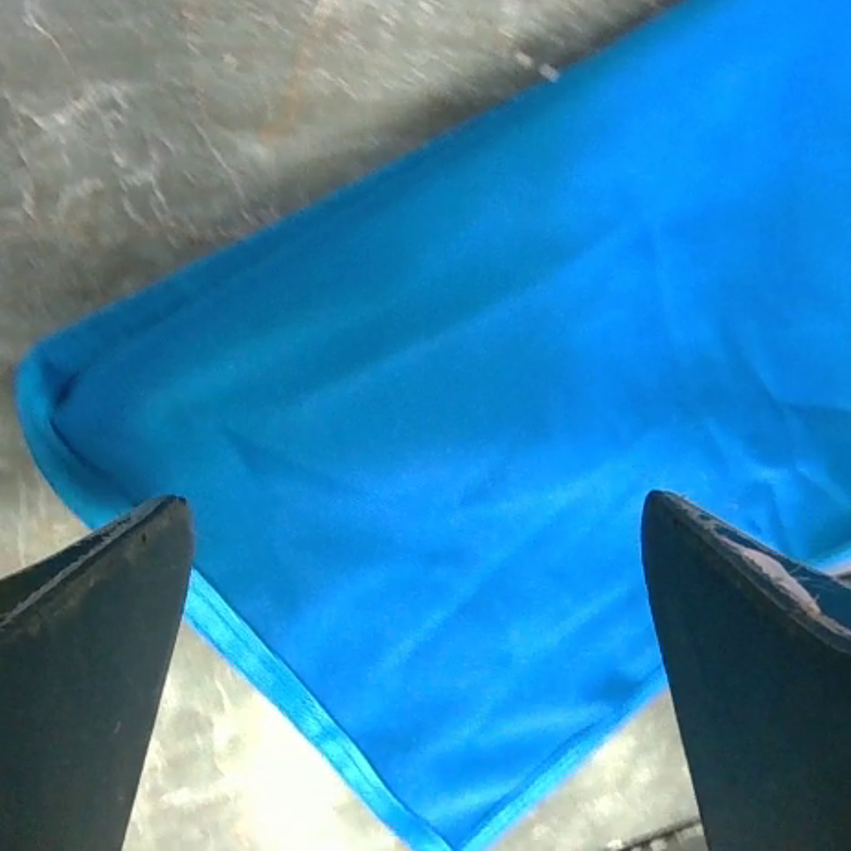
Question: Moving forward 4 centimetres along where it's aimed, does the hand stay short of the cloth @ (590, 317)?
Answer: yes

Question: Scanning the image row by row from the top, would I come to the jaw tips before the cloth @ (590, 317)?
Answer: no

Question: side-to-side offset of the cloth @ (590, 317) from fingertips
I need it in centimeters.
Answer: right by 4.4 centimetres

